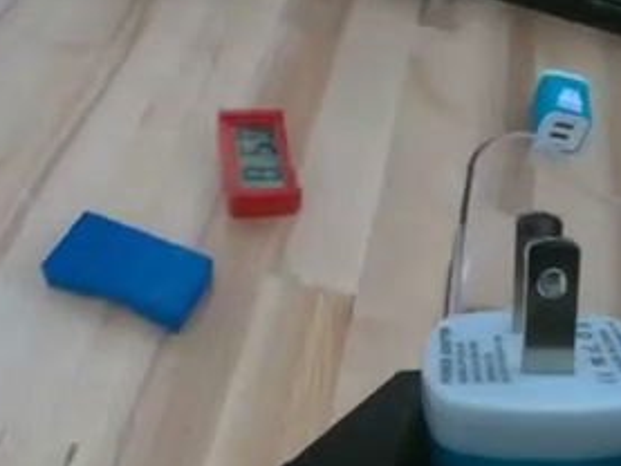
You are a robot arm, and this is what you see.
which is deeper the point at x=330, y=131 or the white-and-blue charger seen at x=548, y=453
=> the point at x=330, y=131
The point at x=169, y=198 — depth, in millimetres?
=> roughly 390 mm
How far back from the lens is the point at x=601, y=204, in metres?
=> roughly 0.420 m
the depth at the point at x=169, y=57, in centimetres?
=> roughly 46.1 cm
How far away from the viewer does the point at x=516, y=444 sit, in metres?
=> roughly 0.078 m
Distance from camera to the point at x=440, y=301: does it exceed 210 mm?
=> yes
